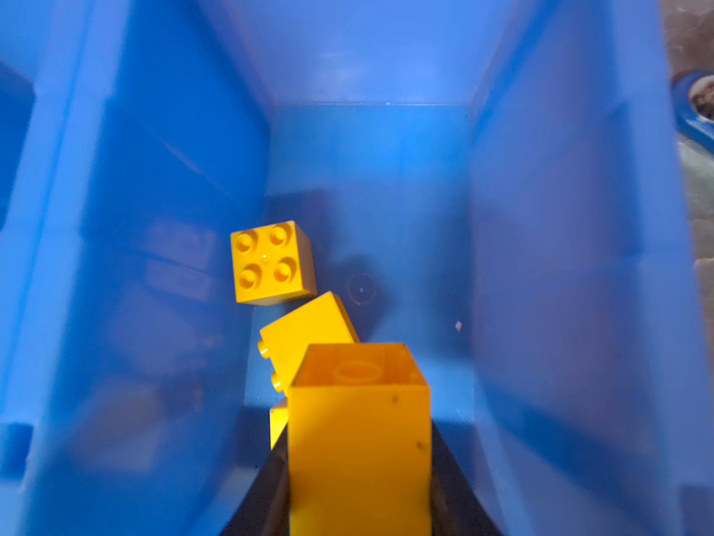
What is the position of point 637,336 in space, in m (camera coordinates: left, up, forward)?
(-0.062, -0.014, 0.069)

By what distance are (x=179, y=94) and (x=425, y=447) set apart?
0.132 m

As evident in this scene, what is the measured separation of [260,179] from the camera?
179 millimetres

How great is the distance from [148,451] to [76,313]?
0.053m

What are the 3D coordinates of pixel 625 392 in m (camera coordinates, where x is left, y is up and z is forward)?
(-0.062, -0.026, 0.072)

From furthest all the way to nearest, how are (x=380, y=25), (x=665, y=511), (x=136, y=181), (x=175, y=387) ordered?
(x=380, y=25) > (x=175, y=387) > (x=136, y=181) > (x=665, y=511)

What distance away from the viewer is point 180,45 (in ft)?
0.357

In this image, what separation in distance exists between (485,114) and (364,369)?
15.5cm

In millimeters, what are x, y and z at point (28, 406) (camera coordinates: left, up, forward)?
(76, -30, 70)

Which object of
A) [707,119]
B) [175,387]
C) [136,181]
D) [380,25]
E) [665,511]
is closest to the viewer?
[665,511]

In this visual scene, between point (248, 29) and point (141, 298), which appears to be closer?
point (141, 298)

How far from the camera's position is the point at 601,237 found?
3.15 inches

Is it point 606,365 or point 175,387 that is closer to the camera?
point 606,365

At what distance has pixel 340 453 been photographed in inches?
2.84

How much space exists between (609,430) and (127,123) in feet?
0.494

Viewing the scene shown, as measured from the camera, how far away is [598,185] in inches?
3.20

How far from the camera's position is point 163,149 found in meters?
0.103

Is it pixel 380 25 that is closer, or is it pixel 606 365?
pixel 606 365

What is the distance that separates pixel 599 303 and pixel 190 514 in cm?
16.5

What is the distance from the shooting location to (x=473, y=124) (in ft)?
0.610

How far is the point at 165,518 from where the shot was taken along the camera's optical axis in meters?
0.113

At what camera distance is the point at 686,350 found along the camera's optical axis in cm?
6.4

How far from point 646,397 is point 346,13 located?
0.555 ft
